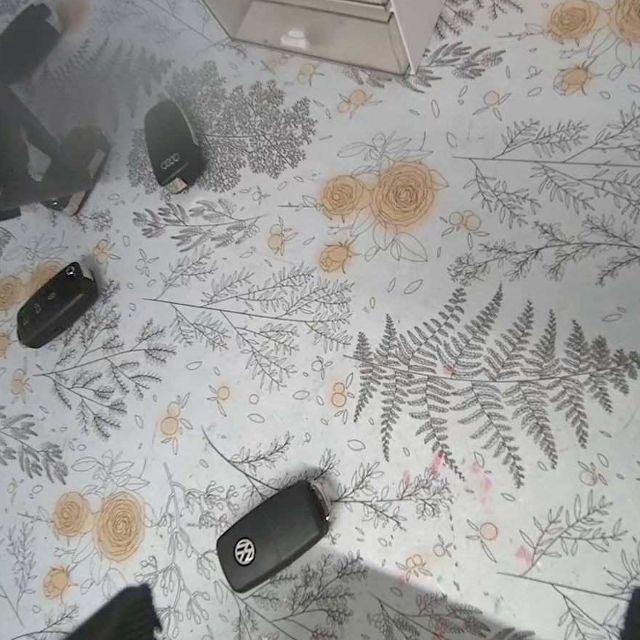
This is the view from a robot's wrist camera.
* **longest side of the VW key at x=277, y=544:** 6.8 cm
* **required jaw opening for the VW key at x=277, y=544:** 3.6 cm
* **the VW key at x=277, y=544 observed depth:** 26.3 cm
